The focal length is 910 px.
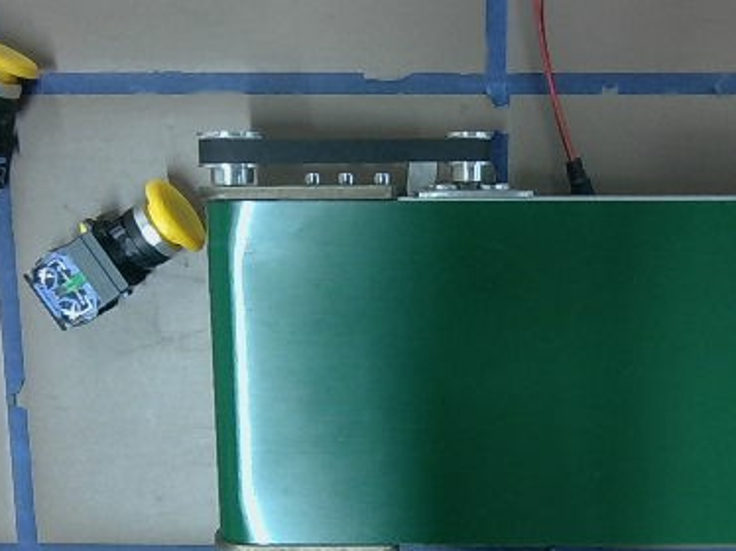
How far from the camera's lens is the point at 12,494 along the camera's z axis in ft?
1.545

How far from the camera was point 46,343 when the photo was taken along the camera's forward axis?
461mm

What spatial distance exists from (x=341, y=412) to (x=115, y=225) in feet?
0.453

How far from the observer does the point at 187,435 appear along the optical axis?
46.4 centimetres

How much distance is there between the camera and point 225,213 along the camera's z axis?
37.7cm

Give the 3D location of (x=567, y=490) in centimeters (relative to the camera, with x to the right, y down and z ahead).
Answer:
(8.6, 9.2, 38.4)

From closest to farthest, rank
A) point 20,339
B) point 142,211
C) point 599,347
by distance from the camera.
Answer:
point 599,347, point 142,211, point 20,339

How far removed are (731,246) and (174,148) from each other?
0.844 feet

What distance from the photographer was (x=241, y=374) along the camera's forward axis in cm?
38.4

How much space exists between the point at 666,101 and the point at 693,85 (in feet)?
0.047

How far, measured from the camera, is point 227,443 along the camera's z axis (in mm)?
389

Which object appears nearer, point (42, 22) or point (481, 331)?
point (481, 331)

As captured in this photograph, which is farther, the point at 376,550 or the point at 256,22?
the point at 256,22

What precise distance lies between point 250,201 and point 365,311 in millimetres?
65

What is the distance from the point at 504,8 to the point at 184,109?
158 millimetres

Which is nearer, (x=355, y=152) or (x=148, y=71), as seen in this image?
(x=355, y=152)

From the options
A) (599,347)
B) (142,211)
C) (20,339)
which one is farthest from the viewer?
(20,339)

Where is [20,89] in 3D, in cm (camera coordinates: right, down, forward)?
(-16.0, -8.5, 43.0)

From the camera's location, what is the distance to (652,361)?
377mm

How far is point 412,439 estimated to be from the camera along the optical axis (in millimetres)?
384

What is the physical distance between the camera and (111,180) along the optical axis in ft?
1.474

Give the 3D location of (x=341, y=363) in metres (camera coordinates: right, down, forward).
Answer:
(-0.011, 0.037, 0.381)

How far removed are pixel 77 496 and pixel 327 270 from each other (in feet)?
0.658
